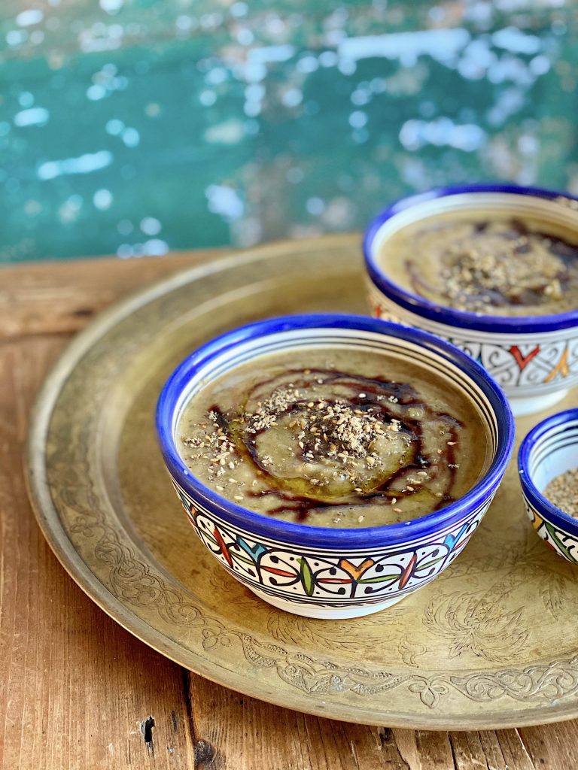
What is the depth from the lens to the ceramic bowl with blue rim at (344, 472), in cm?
31.0
